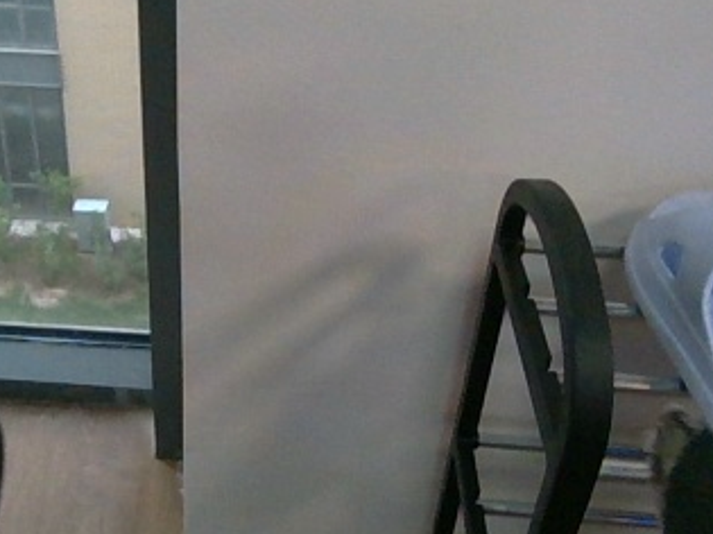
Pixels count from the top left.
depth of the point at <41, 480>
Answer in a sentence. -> The distance between the lens and the point at <41, 480> is 0.999m.
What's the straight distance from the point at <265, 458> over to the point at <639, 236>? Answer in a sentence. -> In the real scene, the point at <265, 458> and the point at <639, 236> are separated by 0.327m, point to point.
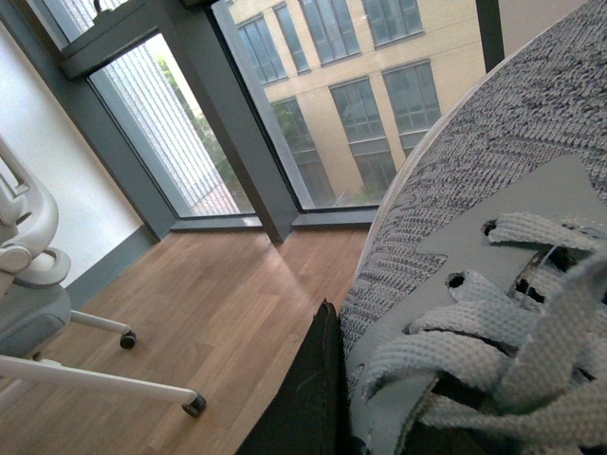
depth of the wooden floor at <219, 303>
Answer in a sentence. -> The distance between the lens and the wooden floor at <219, 303> is 1.245m.
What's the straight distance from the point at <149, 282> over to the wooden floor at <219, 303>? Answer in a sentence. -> In the real scene, the point at <149, 282> and the wooden floor at <219, 303> are separated by 0.479m, point to point.
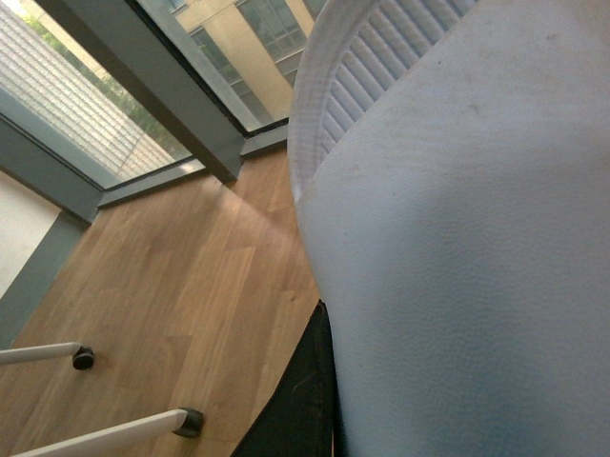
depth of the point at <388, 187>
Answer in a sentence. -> The distance between the lens and the point at <388, 187> is 0.072m.
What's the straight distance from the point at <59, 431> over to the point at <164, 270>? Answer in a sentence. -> In the real scene, the point at <59, 431> and the point at <164, 270> are separated by 0.496m, point to point.
